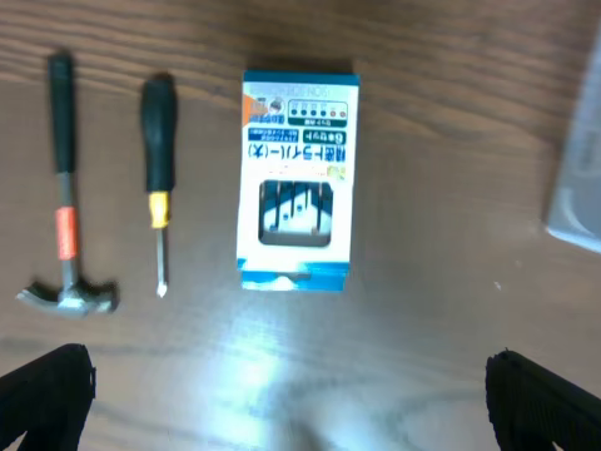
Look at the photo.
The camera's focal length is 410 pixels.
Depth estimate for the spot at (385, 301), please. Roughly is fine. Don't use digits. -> Thirty centimetres
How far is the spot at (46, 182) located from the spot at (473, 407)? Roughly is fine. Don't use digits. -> Thirty-six centimetres
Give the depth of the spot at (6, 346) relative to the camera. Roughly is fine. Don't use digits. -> Thirty centimetres
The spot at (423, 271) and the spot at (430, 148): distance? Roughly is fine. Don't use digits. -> Nine centimetres
